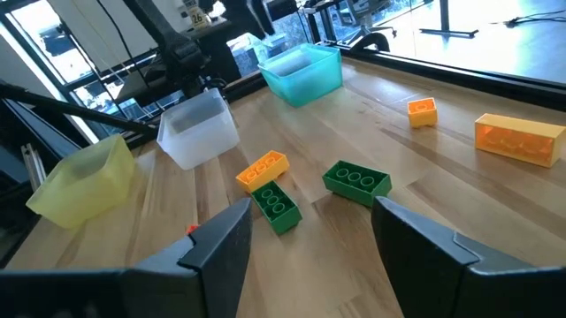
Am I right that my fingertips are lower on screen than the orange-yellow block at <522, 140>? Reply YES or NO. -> YES
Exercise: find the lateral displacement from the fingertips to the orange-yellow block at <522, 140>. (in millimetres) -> 199 millimetres to the right
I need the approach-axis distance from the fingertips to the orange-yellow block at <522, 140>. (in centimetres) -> 14.9 centimetres
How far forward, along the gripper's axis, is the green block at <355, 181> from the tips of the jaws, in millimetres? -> 170 millimetres
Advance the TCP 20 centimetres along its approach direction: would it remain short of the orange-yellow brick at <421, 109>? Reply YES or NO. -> YES
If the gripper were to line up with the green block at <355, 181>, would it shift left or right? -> right
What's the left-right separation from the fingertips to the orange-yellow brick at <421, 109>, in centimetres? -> 15.4 centimetres to the right
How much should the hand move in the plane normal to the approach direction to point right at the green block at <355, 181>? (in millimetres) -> 57 millimetres to the right, 67 millimetres down
